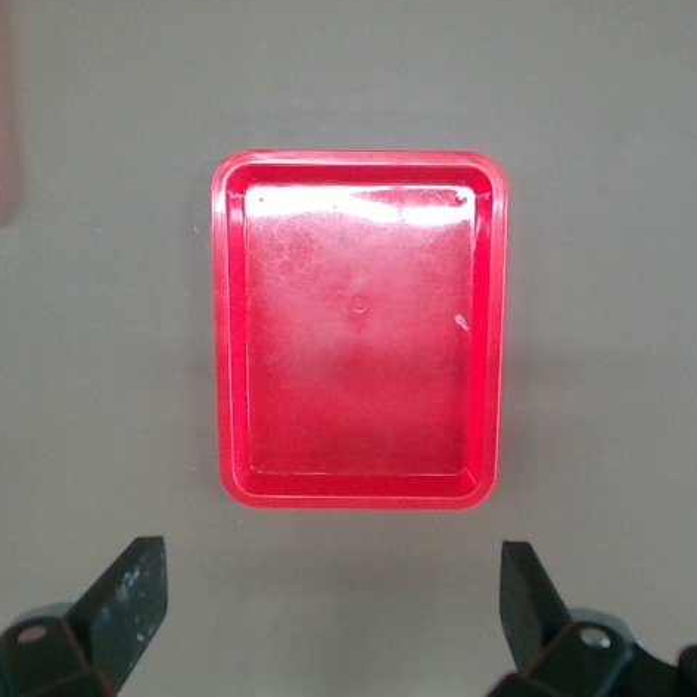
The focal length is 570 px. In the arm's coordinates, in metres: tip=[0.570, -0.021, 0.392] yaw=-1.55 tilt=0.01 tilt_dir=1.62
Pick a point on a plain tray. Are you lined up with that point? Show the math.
Plain tray: pixel (360, 330)
Spot straight below the gripper: (366, 360)
Error right in the image ~ -0.006 m
Error up in the image ~ 0.028 m
Image right, in the arm's axes = (cos(yaw), sin(yaw)) = (cos(-1.55), sin(-1.55)) = (0.021, -1.000)
Image up, in the arm's axes = (-sin(yaw), cos(yaw)) = (1.000, 0.021)
Move = error right * image right + error up * image up = -0.006 * (0.021, -1.000) + 0.028 * (1.000, 0.021) = (0.028, 0.007) m
Target = tip + move = (0.570, -0.021) + (0.028, 0.007) = (0.598, -0.014) m
Distance to move = sqrt(0.028**2 + 0.007**2) = 0.029 m
Lined up (within 0.02 m)? 0.029 >= 0.02, so no
